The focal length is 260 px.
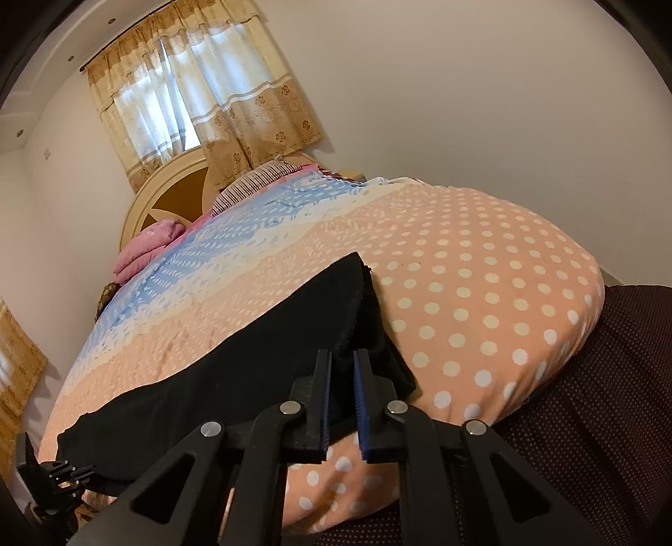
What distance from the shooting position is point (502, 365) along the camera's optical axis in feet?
0.38

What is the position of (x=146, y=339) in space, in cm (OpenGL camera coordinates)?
(-43.2, -11.4, -44.7)

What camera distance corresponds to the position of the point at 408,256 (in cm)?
21.1

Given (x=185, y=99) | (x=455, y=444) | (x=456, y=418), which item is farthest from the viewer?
(x=185, y=99)

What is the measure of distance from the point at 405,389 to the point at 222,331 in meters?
0.25

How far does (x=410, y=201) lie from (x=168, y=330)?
0.50m

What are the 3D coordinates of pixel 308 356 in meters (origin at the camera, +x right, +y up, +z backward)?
(-0.019, -0.042, -0.157)

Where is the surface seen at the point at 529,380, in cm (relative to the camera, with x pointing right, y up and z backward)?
(10.8, -5.2, -10.8)

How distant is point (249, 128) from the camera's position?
1.48 meters

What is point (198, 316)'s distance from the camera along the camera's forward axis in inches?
15.88

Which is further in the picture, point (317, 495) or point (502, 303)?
point (502, 303)

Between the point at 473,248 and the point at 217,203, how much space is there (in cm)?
164.5

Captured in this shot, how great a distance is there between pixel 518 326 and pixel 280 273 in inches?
11.79

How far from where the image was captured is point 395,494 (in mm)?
104

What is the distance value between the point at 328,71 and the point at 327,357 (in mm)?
2136

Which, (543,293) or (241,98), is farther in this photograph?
(241,98)

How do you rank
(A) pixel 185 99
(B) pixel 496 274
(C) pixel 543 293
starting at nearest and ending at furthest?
(C) pixel 543 293 < (B) pixel 496 274 < (A) pixel 185 99

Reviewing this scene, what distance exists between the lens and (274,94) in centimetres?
142.0

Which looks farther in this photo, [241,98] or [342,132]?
[342,132]

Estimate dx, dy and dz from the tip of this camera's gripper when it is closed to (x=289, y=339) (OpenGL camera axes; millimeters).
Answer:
(-36, 1, -45)

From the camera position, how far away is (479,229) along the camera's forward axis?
202mm

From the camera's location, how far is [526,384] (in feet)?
0.35

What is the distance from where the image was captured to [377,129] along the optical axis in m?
1.69

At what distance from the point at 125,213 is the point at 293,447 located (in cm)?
234.3

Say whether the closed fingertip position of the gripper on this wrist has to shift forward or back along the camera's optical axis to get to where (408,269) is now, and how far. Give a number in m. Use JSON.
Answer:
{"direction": "forward", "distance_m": 0.071}

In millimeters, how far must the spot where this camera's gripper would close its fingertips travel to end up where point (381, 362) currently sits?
24

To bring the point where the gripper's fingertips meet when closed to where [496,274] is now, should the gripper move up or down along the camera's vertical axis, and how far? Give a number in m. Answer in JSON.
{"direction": "up", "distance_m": 0.047}
